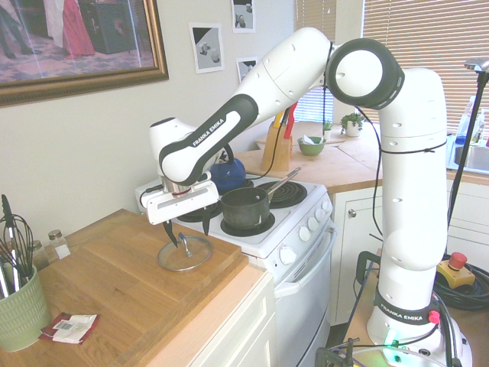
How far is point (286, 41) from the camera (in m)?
0.57
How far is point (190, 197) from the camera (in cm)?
82.9
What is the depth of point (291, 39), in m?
0.56
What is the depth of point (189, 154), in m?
0.63
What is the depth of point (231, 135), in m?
0.61
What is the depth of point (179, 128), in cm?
73.3
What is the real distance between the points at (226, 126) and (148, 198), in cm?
31.2
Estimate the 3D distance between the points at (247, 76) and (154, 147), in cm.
29.2
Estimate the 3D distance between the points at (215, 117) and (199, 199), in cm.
30.4
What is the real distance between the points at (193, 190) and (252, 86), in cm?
35.1
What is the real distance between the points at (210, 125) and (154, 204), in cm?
29.7
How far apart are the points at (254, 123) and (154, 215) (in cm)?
37.1
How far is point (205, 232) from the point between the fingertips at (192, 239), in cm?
4.2
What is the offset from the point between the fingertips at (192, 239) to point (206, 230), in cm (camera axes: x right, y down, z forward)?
4.2, -2.6, 0.2
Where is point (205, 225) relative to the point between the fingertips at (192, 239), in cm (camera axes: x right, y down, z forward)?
4.0, -4.3, -0.5
